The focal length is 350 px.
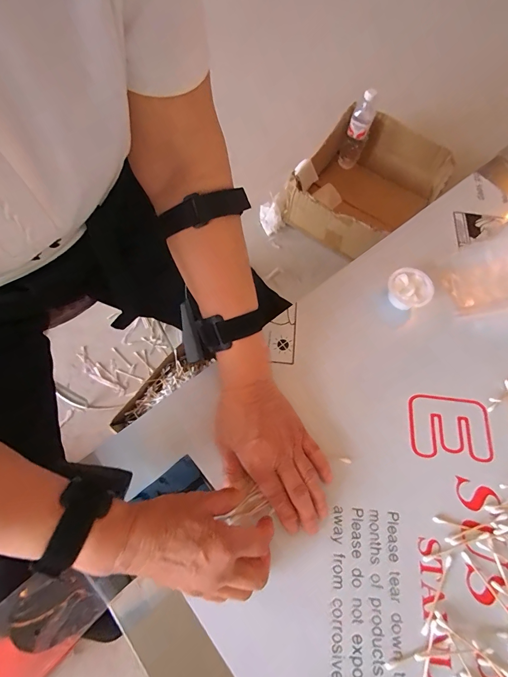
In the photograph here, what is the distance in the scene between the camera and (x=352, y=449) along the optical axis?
0.378 m

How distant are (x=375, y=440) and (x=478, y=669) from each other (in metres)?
0.208

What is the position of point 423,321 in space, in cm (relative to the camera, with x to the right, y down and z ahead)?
(21.1, -2.2, 43.2)

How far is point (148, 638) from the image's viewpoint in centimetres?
31.2

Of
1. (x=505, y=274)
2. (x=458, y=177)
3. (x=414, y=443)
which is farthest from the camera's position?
(x=458, y=177)

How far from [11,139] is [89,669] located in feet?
3.035

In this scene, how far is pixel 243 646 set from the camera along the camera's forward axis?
308 mm

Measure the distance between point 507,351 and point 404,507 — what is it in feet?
0.756

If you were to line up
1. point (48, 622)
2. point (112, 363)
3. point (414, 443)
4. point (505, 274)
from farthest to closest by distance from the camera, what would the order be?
point (112, 363) → point (505, 274) → point (414, 443) → point (48, 622)

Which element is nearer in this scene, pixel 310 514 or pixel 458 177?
pixel 310 514

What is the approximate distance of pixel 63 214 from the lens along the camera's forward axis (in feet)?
0.753

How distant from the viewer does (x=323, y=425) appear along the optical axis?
0.385m

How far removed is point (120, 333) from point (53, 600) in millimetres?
653

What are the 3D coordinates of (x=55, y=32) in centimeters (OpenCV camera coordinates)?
(-9.6, -14.8, 16.7)

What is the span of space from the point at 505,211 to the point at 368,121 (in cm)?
67.1

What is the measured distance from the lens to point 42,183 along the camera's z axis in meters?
0.208

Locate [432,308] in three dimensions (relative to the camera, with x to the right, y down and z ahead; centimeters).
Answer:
(22.6, -3.8, 44.0)

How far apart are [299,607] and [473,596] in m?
0.169

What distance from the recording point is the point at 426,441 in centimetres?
38.8

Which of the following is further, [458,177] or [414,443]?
[458,177]

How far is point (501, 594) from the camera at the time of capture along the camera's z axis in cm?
33.2

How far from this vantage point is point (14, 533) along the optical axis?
0.769 ft

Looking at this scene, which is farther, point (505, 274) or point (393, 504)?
point (505, 274)
